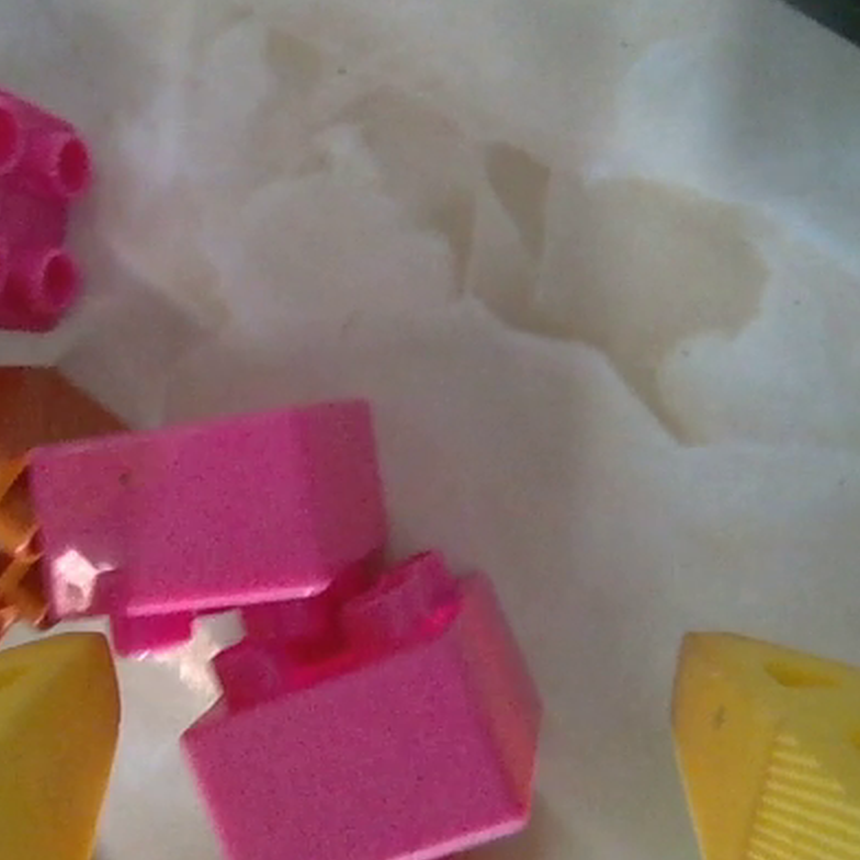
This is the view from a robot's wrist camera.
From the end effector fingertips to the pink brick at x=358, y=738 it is 0.9 centimeters.
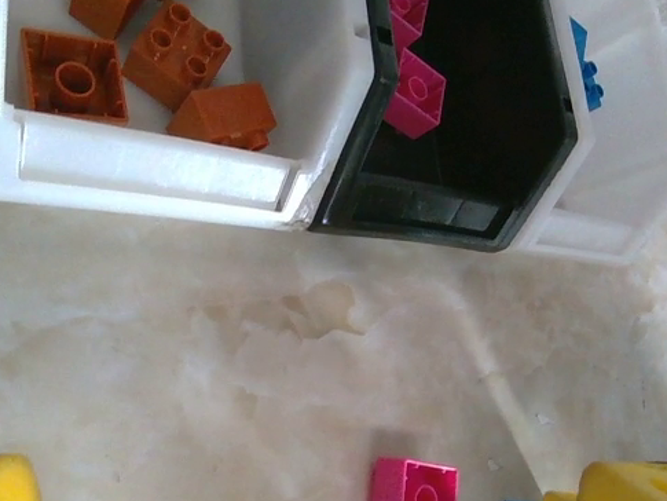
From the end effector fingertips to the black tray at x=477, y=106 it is 25.4 centimeters.
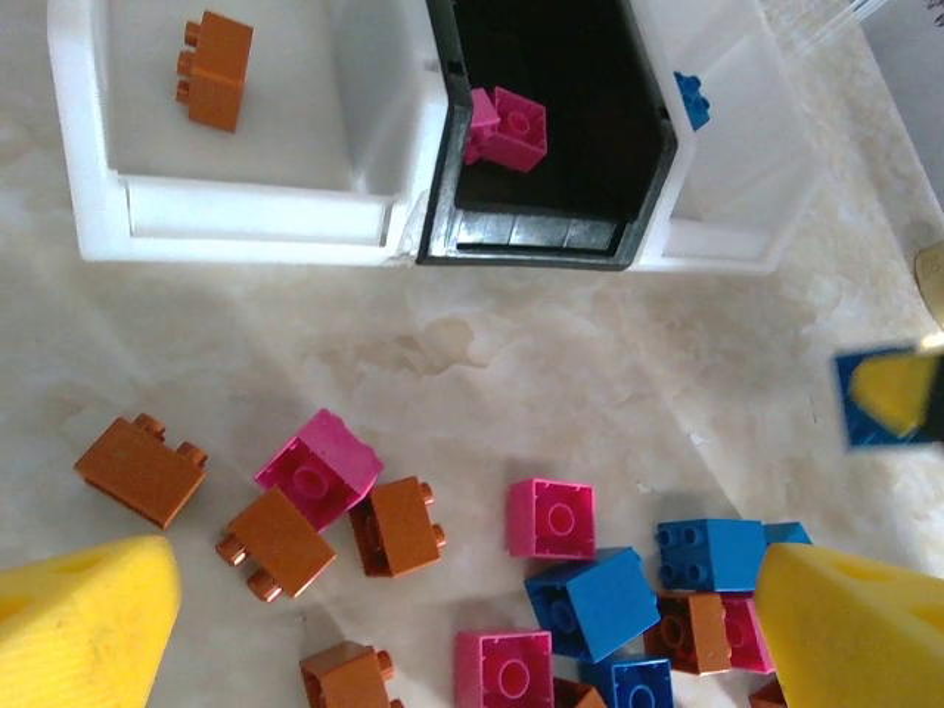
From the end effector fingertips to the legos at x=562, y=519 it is 16.3 centimeters.
